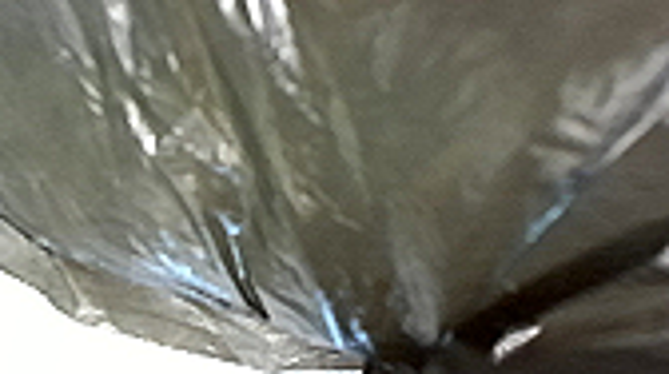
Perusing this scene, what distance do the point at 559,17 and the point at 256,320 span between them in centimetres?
15.3

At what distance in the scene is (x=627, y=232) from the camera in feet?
0.286

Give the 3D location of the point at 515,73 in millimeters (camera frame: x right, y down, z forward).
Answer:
(32, -20, 65)

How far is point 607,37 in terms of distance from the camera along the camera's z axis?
0.177 ft

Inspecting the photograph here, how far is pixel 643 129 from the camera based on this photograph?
0.067 metres

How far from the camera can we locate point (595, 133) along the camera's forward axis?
0.219ft

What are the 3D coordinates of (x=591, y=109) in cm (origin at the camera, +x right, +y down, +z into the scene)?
(4.5, -1.4, 6.4)

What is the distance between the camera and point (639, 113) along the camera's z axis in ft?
0.211

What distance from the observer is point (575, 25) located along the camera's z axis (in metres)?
0.055

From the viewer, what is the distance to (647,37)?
54 millimetres

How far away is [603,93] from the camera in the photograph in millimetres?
62

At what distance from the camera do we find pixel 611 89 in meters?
0.061

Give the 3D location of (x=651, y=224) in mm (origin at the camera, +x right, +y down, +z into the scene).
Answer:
(74, 9, 84)

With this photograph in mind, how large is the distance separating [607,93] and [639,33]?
11 millimetres
